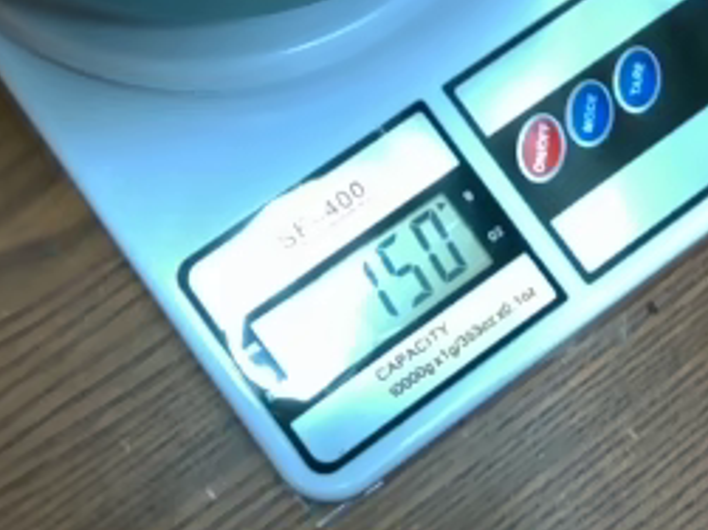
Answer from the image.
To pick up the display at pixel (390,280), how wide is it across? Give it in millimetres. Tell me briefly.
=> The width of the display at pixel (390,280) is 21 millimetres.
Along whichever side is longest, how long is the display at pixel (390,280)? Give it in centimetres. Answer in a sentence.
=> The actual length of the display at pixel (390,280) is close to 5.2 centimetres.
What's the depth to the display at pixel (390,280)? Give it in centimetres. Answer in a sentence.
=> The estimated depth of the display at pixel (390,280) from the camera is 20.3 centimetres.
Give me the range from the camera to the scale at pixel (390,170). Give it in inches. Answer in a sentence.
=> The estimated depth of the scale at pixel (390,170) from the camera is 8.1 inches.
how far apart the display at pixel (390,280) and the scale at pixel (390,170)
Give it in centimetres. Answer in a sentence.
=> The real-world distance between the display at pixel (390,280) and the scale at pixel (390,170) is approximately 2.5 centimetres.
